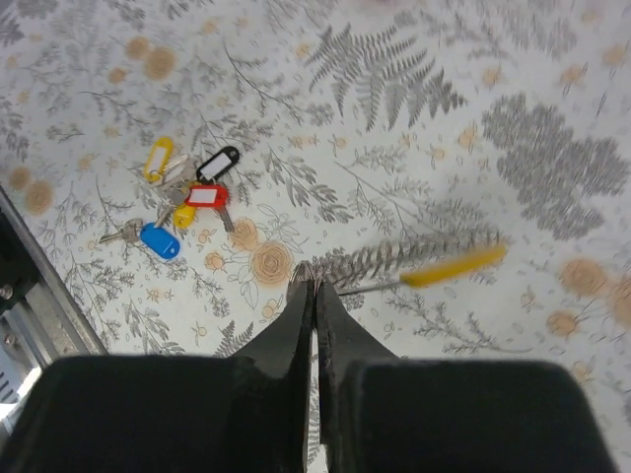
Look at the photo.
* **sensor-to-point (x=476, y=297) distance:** 12.0 inches
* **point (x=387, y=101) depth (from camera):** 13.8 inches
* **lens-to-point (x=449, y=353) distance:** 12.0 inches
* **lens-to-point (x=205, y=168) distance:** 14.9 inches
